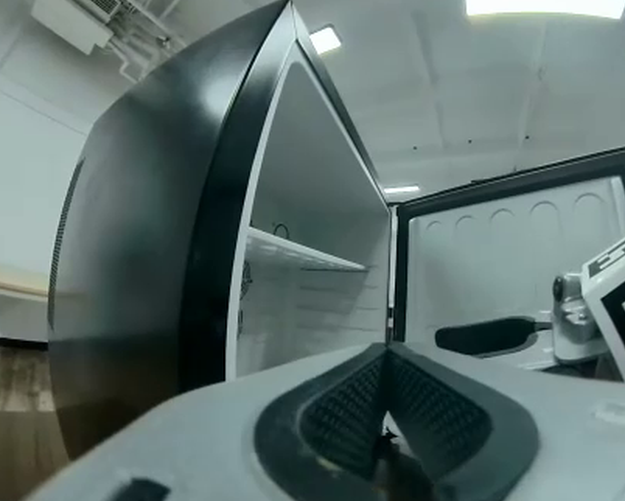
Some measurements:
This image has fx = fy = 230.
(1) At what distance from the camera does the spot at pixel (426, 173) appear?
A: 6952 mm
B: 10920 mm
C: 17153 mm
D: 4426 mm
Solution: D
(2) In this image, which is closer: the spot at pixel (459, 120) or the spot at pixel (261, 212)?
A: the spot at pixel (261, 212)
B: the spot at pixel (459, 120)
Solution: A
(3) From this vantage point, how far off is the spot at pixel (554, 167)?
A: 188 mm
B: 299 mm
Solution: A
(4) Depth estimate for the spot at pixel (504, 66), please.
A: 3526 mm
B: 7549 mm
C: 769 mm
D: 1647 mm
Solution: D
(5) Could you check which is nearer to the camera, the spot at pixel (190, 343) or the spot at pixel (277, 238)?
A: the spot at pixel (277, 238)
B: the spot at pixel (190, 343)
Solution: B
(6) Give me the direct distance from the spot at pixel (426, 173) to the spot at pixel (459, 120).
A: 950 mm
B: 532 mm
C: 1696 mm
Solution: C
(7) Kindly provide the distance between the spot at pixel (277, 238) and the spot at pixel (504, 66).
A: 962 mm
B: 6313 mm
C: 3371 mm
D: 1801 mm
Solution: C
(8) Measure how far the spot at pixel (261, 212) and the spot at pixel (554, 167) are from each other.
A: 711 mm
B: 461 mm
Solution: B
